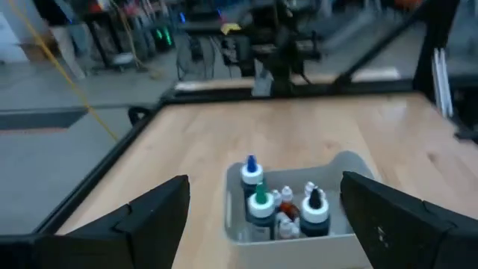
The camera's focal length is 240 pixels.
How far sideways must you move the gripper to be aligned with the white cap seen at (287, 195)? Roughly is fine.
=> Right by 6 cm.
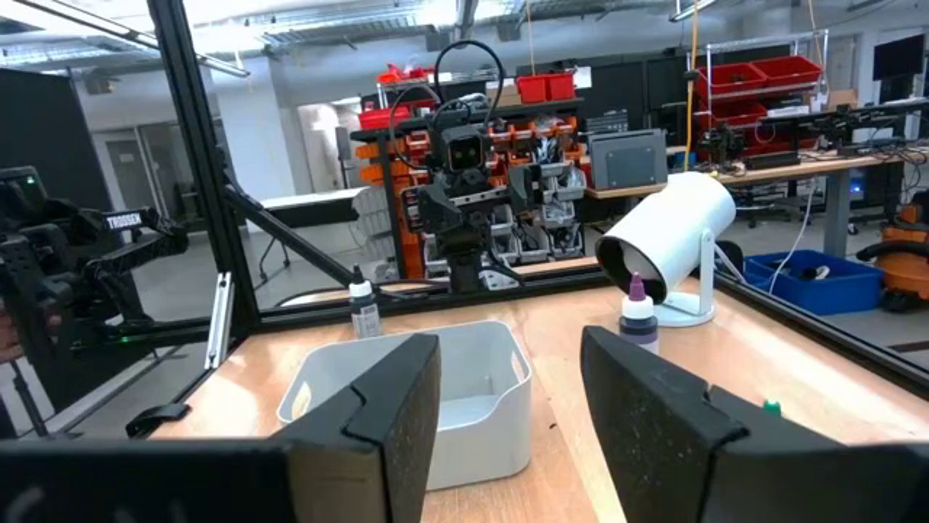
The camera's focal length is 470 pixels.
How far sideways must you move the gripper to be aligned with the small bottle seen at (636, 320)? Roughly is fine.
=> Right by 14 cm.
